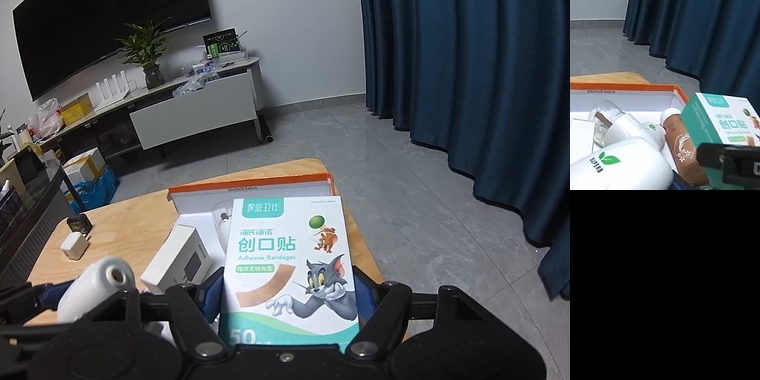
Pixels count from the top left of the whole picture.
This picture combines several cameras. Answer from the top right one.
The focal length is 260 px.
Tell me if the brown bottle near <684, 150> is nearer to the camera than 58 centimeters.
Yep.
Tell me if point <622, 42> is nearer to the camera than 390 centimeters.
Yep.
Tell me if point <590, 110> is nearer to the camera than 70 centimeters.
Yep.
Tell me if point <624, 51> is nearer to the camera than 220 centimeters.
Yep.
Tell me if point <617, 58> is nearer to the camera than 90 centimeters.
Nope.
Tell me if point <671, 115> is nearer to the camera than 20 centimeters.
Nope.
